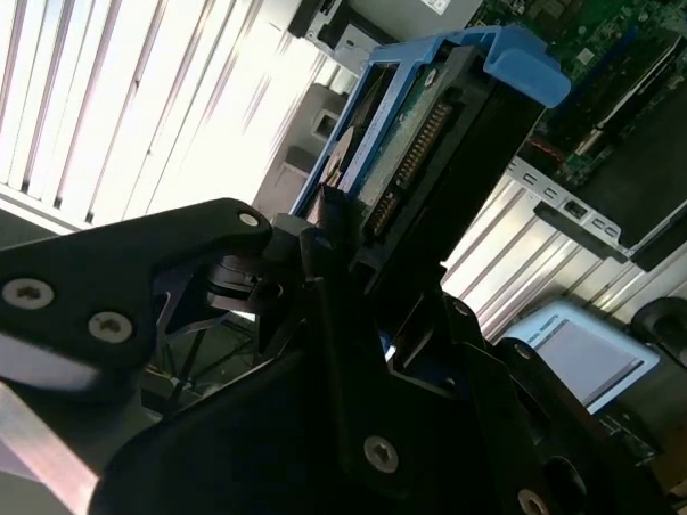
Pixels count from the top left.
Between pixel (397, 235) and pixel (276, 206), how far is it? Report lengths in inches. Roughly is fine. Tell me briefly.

Roughly 17 in in a straight line.

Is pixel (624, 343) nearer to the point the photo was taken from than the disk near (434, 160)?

No

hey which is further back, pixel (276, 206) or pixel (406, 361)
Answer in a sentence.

Pixel (276, 206) is more distant.

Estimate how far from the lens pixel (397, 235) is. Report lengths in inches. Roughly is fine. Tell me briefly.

Depth: 5 in.

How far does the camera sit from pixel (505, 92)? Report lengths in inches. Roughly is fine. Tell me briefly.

4 in or so.

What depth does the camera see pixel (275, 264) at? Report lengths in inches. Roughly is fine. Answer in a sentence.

I'd say 4 in.

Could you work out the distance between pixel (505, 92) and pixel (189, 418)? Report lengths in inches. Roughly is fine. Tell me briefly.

About 4 in apart.

